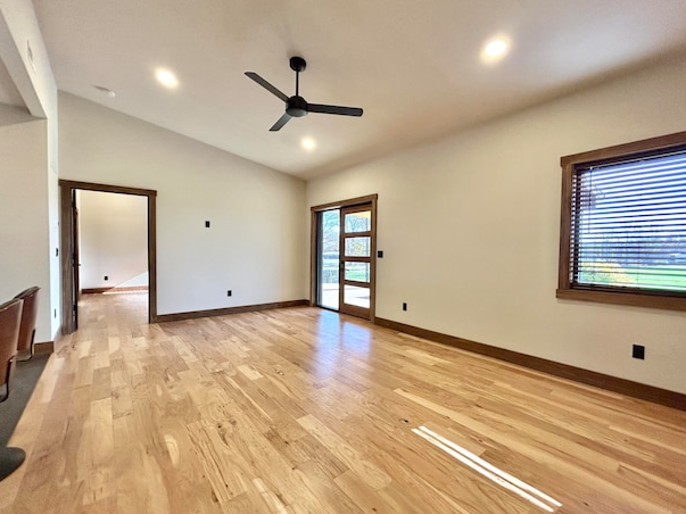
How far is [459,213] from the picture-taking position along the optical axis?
382 centimetres

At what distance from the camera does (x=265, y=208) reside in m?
6.03

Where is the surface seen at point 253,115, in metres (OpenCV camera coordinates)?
(-1.21, -1.89, 4.07)

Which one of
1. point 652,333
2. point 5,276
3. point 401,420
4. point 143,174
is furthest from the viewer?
point 143,174

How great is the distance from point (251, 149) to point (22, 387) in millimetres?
4165

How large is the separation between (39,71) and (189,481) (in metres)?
3.98

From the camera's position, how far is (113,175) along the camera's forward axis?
14.9 feet

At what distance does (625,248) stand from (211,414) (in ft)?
12.1

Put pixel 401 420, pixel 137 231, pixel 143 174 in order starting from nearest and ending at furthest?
pixel 401 420
pixel 143 174
pixel 137 231

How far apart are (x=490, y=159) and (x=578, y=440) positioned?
2787mm

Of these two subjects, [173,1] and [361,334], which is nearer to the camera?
[173,1]

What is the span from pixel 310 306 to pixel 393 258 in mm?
2561

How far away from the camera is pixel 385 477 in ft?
5.18

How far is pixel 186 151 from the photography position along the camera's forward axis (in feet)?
16.8

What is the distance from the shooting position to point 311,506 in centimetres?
138

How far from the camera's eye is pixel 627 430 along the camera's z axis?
81.0 inches

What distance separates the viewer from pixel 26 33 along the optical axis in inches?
97.4

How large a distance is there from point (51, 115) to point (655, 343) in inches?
264

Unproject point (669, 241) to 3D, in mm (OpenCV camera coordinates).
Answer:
(2649, -123, 2476)

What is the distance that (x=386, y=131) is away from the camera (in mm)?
4032

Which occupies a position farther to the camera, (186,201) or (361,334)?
(186,201)

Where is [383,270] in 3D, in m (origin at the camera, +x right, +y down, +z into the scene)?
(0.65, 0.21, 4.85)

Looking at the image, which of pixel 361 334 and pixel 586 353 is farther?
pixel 361 334
